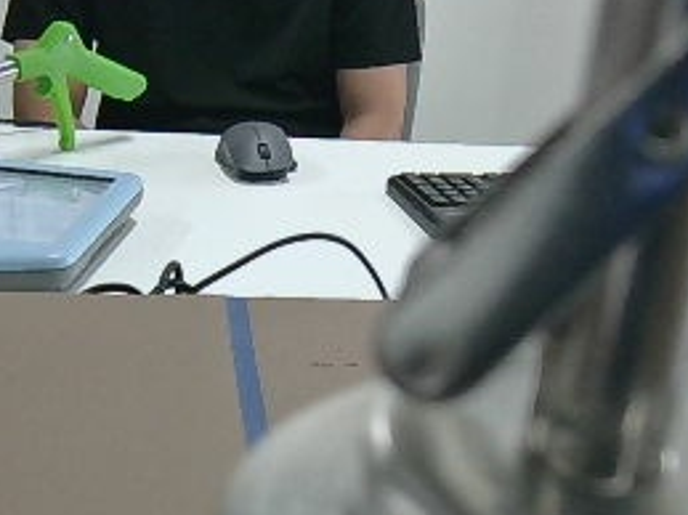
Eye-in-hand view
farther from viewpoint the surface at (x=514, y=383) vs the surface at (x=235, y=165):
The surface at (x=235, y=165)
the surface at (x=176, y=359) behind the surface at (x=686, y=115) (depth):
428 millimeters
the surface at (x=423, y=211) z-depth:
1074 millimeters
